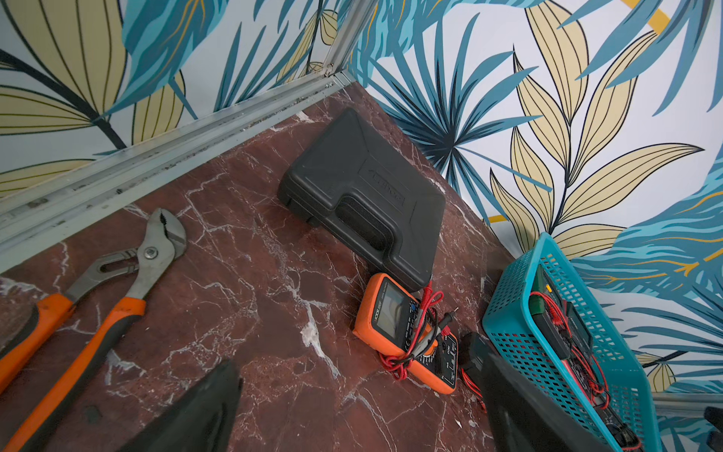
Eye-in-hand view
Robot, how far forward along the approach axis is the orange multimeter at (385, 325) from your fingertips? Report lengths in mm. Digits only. 155
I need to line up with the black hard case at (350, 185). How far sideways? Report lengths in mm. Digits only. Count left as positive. +14
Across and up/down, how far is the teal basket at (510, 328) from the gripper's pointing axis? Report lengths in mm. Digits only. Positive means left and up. [-240, -233]
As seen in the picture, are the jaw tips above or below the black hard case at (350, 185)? below
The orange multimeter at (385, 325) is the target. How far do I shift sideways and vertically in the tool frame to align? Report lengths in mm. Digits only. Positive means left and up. [-29, -147]
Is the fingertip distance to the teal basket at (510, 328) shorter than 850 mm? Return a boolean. true
